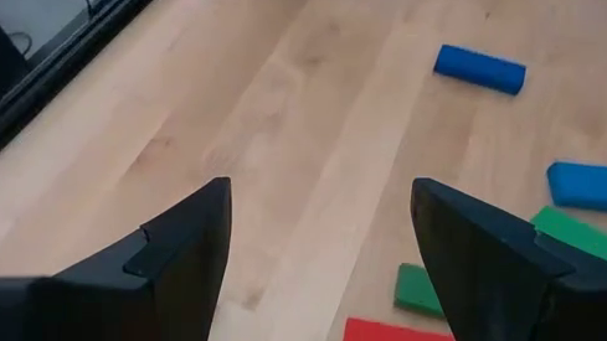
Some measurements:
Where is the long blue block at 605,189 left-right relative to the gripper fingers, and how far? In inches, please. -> right by 8.2 inches
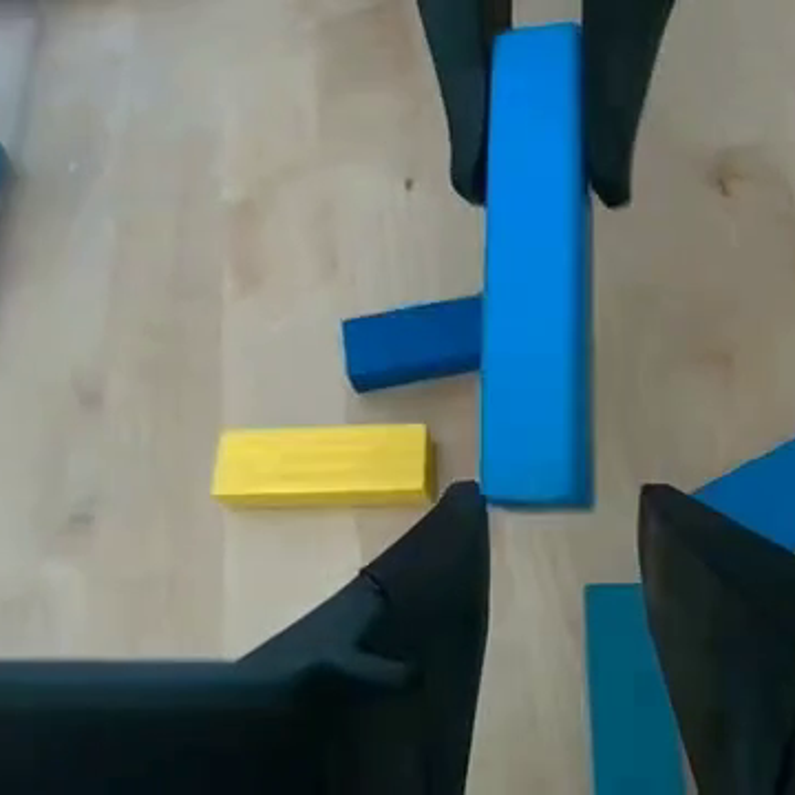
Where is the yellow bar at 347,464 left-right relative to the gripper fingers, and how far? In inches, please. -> left by 2.4 inches
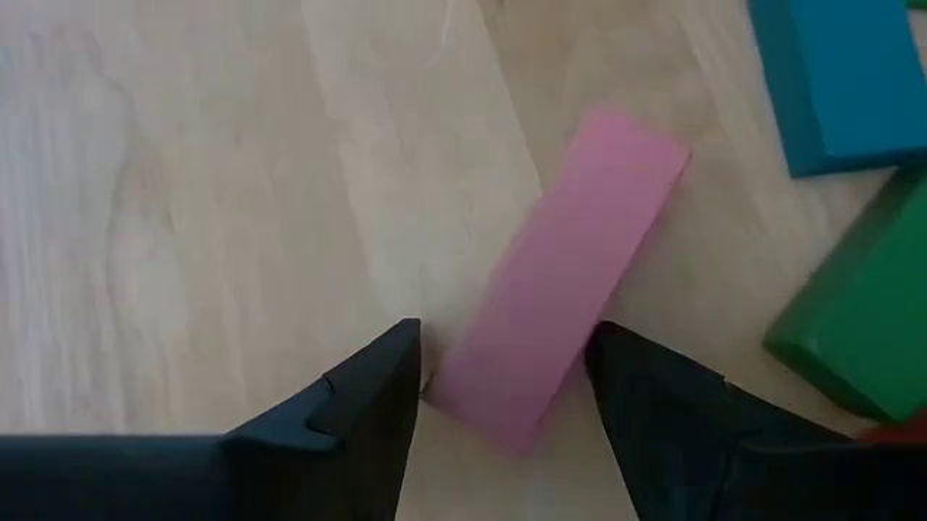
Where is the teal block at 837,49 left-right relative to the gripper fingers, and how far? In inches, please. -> right by 2.7 inches
